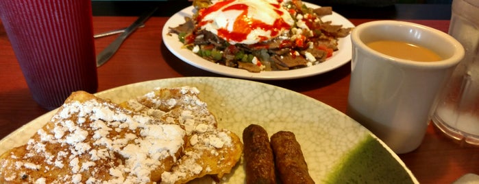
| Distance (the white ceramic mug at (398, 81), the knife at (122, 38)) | 331 mm |
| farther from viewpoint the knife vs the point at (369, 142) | the knife |
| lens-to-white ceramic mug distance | 385 mm |
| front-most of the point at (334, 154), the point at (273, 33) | the point at (334, 154) |
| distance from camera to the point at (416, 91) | 387 mm |
